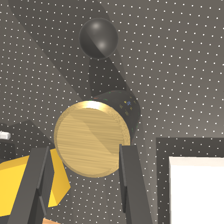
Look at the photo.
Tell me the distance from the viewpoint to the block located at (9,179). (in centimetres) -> Roughly 27.3 cm.
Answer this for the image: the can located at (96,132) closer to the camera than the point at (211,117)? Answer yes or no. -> Yes.
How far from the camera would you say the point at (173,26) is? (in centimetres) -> That's 26.0 cm.
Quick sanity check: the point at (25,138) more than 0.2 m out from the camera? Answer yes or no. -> Yes.
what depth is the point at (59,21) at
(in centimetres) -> It's about 28.0 cm away.
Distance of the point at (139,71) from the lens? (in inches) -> About 10.8 in from the camera.
